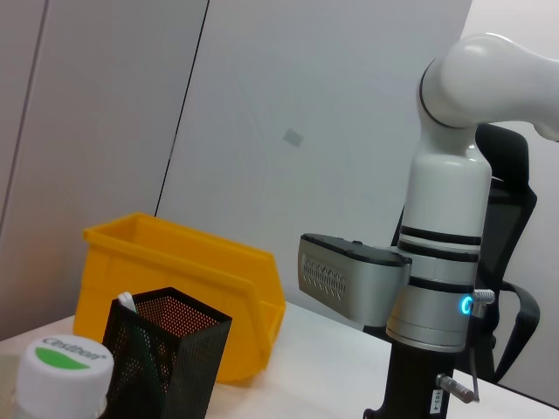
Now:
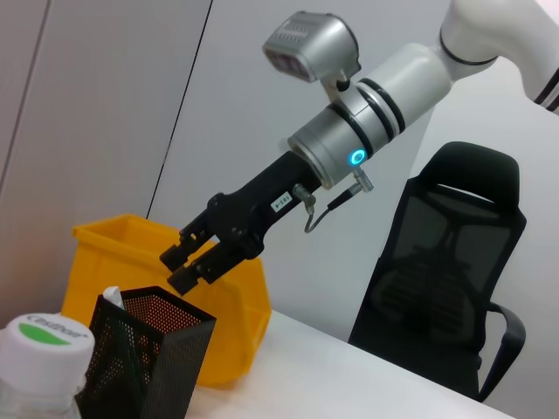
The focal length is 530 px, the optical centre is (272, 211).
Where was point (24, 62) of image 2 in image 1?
[24, 65]
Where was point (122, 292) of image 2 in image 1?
[137, 296]
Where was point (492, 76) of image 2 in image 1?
hidden
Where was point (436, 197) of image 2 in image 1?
hidden
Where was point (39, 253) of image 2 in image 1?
[50, 257]
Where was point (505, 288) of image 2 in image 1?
[517, 266]
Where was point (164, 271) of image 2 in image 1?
[177, 271]
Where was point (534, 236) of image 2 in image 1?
[544, 212]
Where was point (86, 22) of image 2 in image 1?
[85, 20]
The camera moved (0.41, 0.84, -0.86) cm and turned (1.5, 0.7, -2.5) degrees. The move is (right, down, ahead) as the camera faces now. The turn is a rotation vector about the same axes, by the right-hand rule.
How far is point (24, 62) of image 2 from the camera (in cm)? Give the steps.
Match in image 1: (24, 65)
Lens distortion: small
Corrected for the turn = (24, 65) rotated by (-1.5, -0.7, 2.5) degrees = (24, 68)
Shift in y = 68 − 62 = 6 px, too small to triangulate
Depth by eye ≈ 50.3 cm
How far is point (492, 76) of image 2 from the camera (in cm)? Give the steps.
Match in image 1: hidden, so can't triangulate
Depth by eye ≈ 235.8 cm
